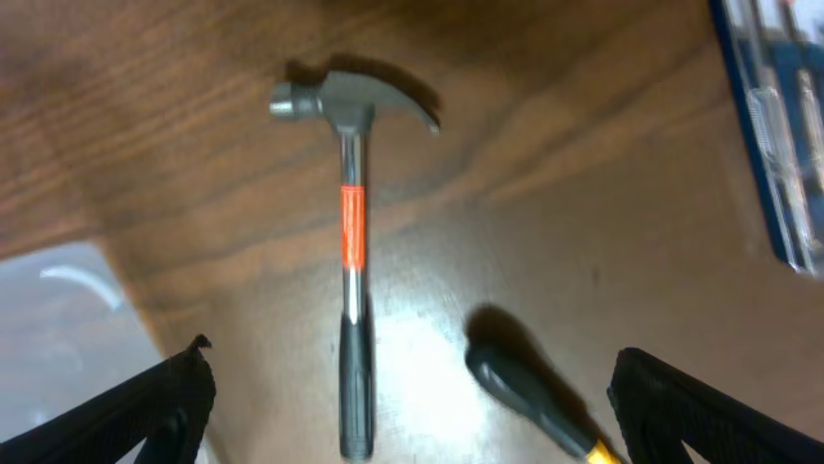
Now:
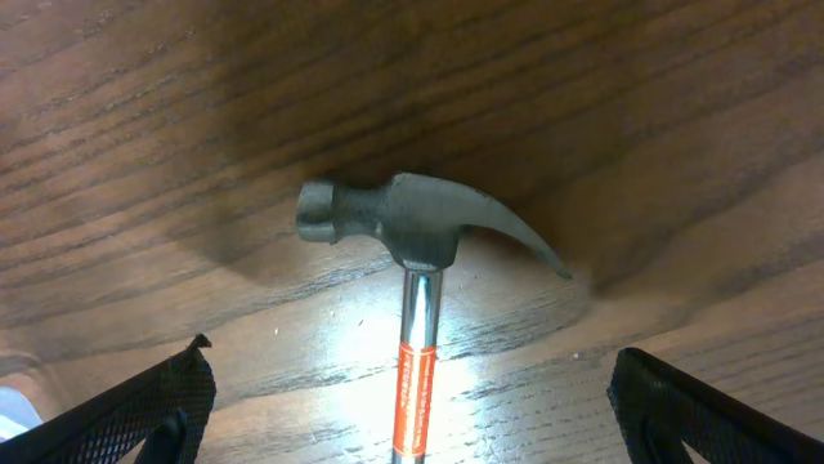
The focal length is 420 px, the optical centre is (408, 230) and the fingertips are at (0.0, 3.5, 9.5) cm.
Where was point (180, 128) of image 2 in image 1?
[195, 57]
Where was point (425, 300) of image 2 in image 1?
[356, 157]
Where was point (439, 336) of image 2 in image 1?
[372, 188]
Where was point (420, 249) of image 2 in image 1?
[346, 118]
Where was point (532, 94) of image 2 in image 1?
[413, 21]
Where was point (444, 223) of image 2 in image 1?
[361, 100]
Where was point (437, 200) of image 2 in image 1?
[355, 86]
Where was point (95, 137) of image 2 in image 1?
[141, 67]
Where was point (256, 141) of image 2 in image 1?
[243, 62]
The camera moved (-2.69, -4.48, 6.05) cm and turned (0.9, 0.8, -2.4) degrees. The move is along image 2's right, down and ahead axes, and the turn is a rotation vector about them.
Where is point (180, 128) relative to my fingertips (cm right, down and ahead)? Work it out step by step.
In image 1: (195, 57)
Lens distortion: small
Corrected for the turn = (195, 57) rotated by (-0.9, -0.8, 2.4) degrees = (196, 55)
Disparity in y = 55 − 128 = -73 px
Pixels from centre = 55 − 230 = -175 px
Depth = (focal length × move down − pixels from centre × move ahead) / disparity = (420 × (-4.48) − (-175) × 6.05) / (-73) = (-1881.6 − (-1058.75)) / (-73) = -822.85 / (-73) = 11.3 cm
Right of the camera = (x − centre x) × depth / focal length = (180 − 408) × 11.3 / 420 = -6.1 cm
Down from the camera = (y − centre y) × depth / focal length = (128 − 230) × 11.3 / 420 = -2.7 cm
From the fingertips = (right, down, depth) − fingertips = (-6.1, -2.7, 11.3) − (0.0, 3.5, 9.5) = (-6.1, -6.2, 1.8) cm
Would the fingertips close on that exact spot? no
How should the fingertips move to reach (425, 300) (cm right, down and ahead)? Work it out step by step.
In image 1: (356, 157)
Lens distortion: small
Corrected for the turn = (356, 157) rotated by (-0.9, -0.8, 2.4) degrees = (353, 161)
Disparity in y = 161 − 300 = -139 px
Pixels from centre = 161 − 230 = -69 px
Depth = (focal length × move down − pixels from centre × move ahead) / disparity = (420 × (-4.48) − (-69) × 6.05) / (-139) = (-1881.6 − (-417.45)) / (-139) = -1464.15 / (-139) = 10.5 cm
Right of the camera = (x − centre x) × depth / focal length = (425 − 408) × 10.5 / 420 = 0.4 cm
Down from the camera = (y − centre y) × depth / focal length = (300 − 230) × 10.5 / 420 = 1.8 cm
From the fingertips = (right, down, depth) − fingertips = (0.4, 1.8, 10.5) − (0.0, 3.5, 9.5) = (0.4, -1.7, 1.0) cm
Would the fingertips close on that exact spot? no
